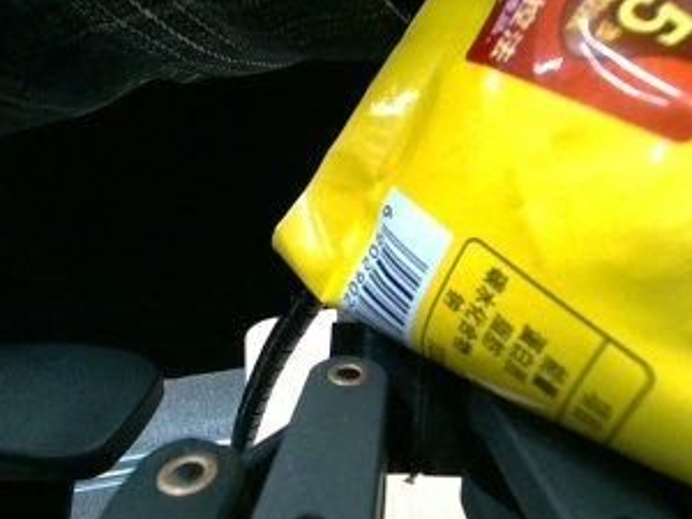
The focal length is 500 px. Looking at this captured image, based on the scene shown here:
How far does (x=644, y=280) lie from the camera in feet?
0.17

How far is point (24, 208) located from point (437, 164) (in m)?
0.87

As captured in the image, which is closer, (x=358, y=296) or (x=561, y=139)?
(x=561, y=139)

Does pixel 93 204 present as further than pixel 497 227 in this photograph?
Yes

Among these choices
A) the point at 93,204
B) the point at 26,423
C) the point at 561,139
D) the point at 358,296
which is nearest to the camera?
the point at 561,139

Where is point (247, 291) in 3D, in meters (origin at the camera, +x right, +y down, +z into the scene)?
(-0.189, 0.063, 0.977)

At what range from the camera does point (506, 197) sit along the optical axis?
0.06 metres

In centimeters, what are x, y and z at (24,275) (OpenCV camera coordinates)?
(-51.8, 2.6, 81.1)

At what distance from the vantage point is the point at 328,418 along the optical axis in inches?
2.64

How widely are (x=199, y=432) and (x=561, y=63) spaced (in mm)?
1318

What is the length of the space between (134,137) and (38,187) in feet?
0.55

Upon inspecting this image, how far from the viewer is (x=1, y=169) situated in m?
0.75

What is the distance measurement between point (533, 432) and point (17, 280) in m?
0.93

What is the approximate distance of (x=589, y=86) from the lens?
0.188 ft

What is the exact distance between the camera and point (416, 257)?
0.07m

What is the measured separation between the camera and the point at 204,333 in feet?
3.38

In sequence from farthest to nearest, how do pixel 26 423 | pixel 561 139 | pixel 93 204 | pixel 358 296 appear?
pixel 93 204 > pixel 26 423 > pixel 358 296 > pixel 561 139

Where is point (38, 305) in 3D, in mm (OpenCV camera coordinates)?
(-510, 77, 833)

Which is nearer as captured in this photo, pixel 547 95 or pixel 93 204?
pixel 547 95

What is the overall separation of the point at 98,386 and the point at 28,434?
0.04m

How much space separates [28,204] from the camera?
30.49 inches

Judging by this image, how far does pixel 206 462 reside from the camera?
0.199ft

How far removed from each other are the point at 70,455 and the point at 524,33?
0.27 metres
